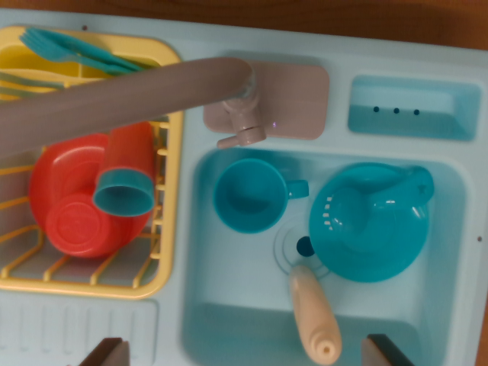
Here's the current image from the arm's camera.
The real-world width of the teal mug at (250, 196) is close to 5.7cm.
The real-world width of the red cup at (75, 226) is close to 5.5cm.
